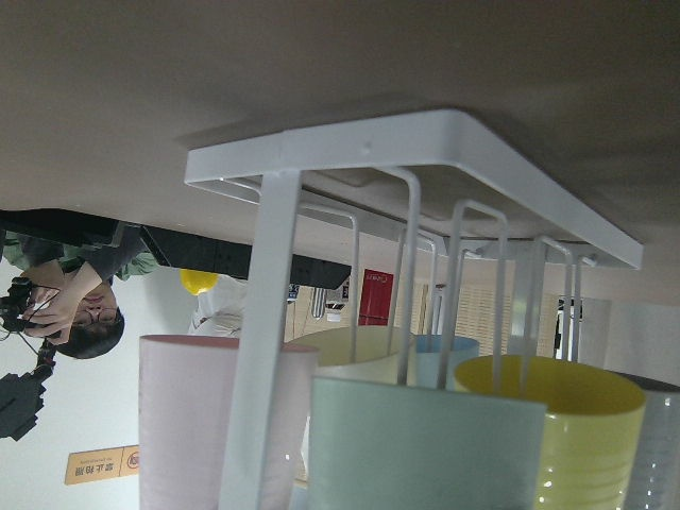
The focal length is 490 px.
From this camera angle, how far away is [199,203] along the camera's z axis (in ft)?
1.185

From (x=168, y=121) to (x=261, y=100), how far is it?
0.050 meters

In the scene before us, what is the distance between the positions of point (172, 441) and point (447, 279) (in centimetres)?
11.5

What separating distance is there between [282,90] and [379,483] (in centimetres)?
10.6

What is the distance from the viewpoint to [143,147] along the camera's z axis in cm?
21.3

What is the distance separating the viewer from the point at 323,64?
0.111 meters

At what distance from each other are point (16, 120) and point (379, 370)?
0.187m

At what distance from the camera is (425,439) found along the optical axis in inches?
4.98

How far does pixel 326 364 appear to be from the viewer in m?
0.247

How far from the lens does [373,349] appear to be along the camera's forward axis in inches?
10.91

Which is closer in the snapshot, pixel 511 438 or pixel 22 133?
pixel 511 438

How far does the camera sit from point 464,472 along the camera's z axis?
0.125m

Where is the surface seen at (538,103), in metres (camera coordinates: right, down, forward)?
(0.047, -0.036, 0.117)

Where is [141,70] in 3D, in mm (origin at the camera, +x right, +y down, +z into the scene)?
(-52, -49, 129)

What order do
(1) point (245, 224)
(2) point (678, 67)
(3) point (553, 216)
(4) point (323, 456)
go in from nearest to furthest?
(2) point (678, 67)
(4) point (323, 456)
(3) point (553, 216)
(1) point (245, 224)

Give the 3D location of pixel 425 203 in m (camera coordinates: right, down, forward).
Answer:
(0.044, -0.028, 0.254)

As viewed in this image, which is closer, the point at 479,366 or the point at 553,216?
the point at 553,216

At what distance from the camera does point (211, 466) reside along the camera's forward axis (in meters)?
0.175

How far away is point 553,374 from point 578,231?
7.8 centimetres

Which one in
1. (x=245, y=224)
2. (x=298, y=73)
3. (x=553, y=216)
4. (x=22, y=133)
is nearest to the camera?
(x=298, y=73)

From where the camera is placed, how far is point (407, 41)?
9.7 centimetres

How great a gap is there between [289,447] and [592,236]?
6.06 inches
